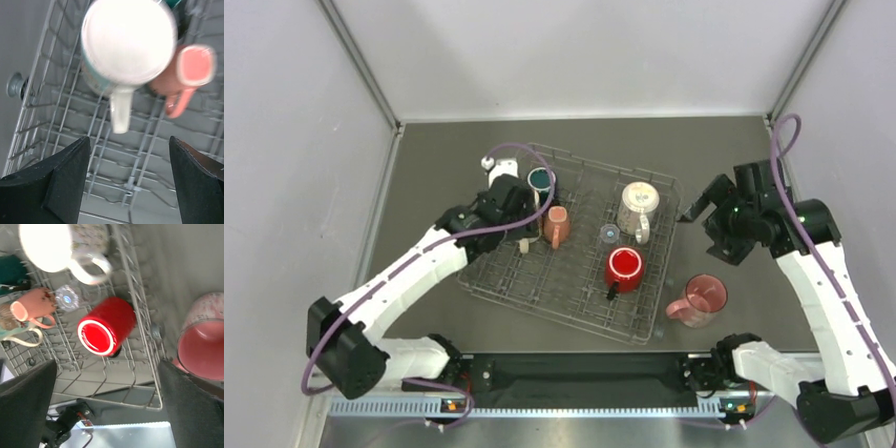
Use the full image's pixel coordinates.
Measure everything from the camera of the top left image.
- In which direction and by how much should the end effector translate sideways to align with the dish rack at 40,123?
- The off-center distance of the dish rack at 40,123 from the gripper centerline is 13.2 centimetres left.
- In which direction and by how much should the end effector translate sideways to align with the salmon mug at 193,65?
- The off-center distance of the salmon mug at 193,65 from the gripper centerline is 6.9 centimetres right.
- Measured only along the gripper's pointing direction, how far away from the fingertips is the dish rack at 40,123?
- The fingertips would draw level with the dish rack at 40,123 after a forward move of 9.6 centimetres.
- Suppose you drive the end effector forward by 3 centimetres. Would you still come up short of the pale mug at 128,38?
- yes
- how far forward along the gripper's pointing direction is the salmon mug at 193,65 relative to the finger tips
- The fingertips would draw level with the salmon mug at 193,65 after a forward move of 9.8 centimetres.
